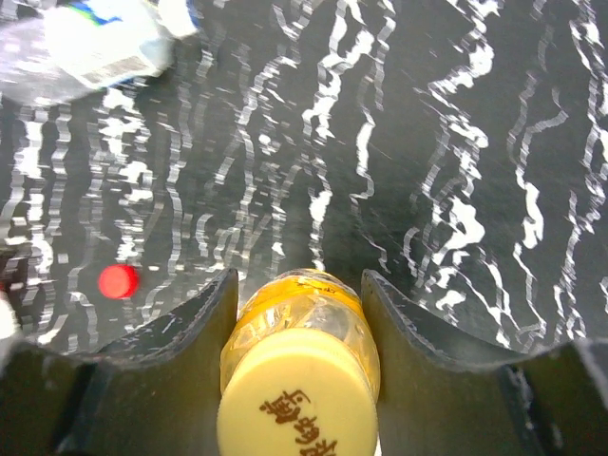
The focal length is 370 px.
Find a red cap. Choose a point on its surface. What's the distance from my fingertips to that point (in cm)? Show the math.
Where the fingertips would meet: at (303, 280), depth: about 14.9 cm
Red cap: at (119, 279), depth: about 34.8 cm
Ahead = object depth - fingertip depth = 34.8 - 14.9 = 19.9 cm
Right of the fingertips: about -17.6 cm
Down from the fingertips: about 2.6 cm
Total distance = sqrt(ahead^2 + right^2 + down^2) = sqrt(19.9^2 + (-17.6)^2 + 2.6^2) = 26.7 cm
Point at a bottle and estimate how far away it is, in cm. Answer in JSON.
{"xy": [300, 363], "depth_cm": 9.3}
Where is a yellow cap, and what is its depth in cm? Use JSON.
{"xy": [298, 399], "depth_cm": 9.1}
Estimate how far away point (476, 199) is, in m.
0.32
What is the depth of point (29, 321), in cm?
37.1
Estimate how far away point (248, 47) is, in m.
0.37
